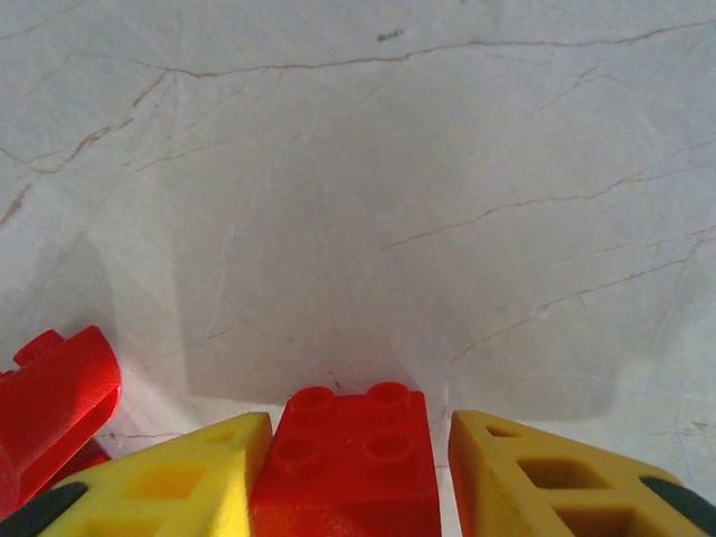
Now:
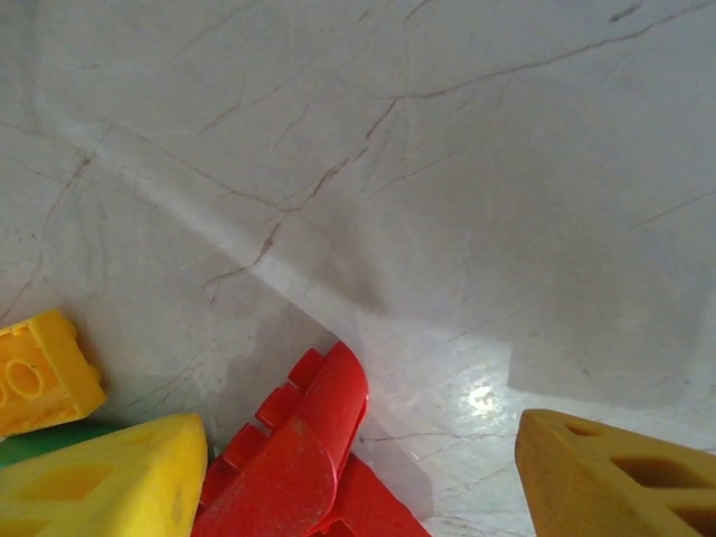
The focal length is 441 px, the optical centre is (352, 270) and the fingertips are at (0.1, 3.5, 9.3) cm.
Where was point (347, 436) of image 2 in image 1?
[63, 430]
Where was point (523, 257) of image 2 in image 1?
[284, 261]
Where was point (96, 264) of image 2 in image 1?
out of view
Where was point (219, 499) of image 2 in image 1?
out of view
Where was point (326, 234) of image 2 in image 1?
[83, 205]
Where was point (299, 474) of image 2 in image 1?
out of view
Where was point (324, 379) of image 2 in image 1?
[47, 365]
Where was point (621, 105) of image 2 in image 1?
[382, 125]
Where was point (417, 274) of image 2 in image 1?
[179, 263]
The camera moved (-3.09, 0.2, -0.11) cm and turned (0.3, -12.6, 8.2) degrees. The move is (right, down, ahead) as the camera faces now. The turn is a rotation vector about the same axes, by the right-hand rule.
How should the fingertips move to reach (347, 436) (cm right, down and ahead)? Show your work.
Match in image 1: (63, 430)
Lens distortion: small
Corrected for the turn = (63, 430) rotated by (-0.3, 12.6, -8.2) degrees = (207, 445)
Parallax in x = 207 - 347 = -140 px
Pixels from centre = 207 - 352 = -145 px
Depth = (focal length · move right - pixels from centre · move ahead) / parallax = (441 · (-3.09) - (-145) · (-0.11)) / (-140) = (-1362.69 - 15.95) / (-140) = -1378.64 / (-140) = 9.8 cm
Right of the camera = (x - centre x) · depth / focal length = (347 - 352) · 9.8 / 441 = -0.1 cm
Down from the camera = (y - centre y) · depth / focal length = (436 - 270) · 9.8 / 441 = 3.7 cm
From the fingertips = (right, down, depth) - fingertips = (-0.1, 3.7, 9.8) - (0.1, 3.5, 9.3) = (-0.2, 0.2, 0.5) cm
Between the fingers? yes
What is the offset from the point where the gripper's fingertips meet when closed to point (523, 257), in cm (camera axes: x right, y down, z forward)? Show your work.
Match in image 1: (284, 261)
Lens distortion: small
Corrected for the turn = (284, 261) rotated by (-0.3, 12.6, -8.2) degrees = (381, 266)
Parallax in x = 381 - 523 = -142 px
Pixels from centre = 381 - 352 = 29 px
Depth = (focal length · move right - pixels from centre · move ahead) / parallax = (441 · (-3.09) - 29 · (-0.11)) / (-142) = (-1362.69 - (-3.19)) / (-142) = -1359.5 / (-142) = 9.6 cm
Right of the camera = (x - centre x) · depth / focal length = (523 - 352) · 9.6 / 441 = 3.7 cm
Down from the camera = (y - centre y) · depth / focal length = (257 - 270) · 9.6 / 441 = -0.3 cm
From the fingertips = (right, down, depth) - fingertips = (3.7, -0.3, 9.6) - (0.1, 3.5, 9.3) = (3.6, -3.8, 0.3) cm
Between the fingers? no
